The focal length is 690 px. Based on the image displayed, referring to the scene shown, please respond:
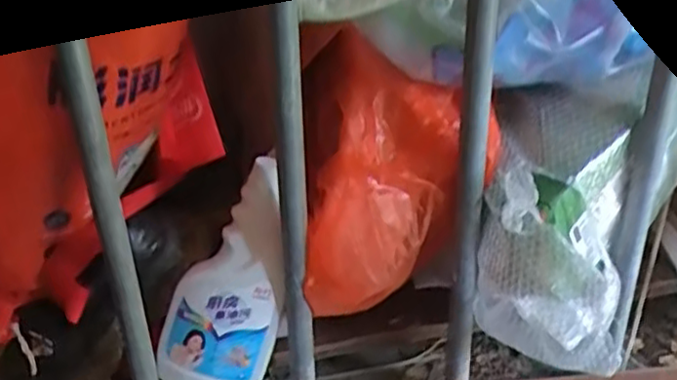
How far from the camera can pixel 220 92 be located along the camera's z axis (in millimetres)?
648

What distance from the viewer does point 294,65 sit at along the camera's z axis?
0.478m

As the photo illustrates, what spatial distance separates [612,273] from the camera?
1.724 ft

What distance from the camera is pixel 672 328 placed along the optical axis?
71.2 cm

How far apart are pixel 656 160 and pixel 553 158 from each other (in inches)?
3.33

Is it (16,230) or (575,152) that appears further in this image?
(16,230)

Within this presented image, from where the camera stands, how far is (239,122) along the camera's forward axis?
25.57 inches

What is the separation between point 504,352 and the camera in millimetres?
696

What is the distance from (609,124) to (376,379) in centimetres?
32.6

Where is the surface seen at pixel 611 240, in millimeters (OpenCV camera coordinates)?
(225, 41, 567)

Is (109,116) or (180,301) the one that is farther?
(180,301)

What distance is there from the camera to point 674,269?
0.666 meters

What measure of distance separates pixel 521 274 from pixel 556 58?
164mm

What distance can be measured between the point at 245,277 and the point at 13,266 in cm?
27.0

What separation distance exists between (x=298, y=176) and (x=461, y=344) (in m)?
0.216

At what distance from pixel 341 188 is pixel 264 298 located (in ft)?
0.402

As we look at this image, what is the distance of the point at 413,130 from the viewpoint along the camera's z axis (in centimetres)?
55.1

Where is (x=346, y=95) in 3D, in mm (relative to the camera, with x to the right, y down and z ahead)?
(7, -78, 562)

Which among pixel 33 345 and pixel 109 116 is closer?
pixel 109 116

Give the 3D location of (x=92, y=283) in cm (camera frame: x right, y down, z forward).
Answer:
(-19.6, 7.4, 54.9)

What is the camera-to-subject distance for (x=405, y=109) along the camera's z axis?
54.8cm
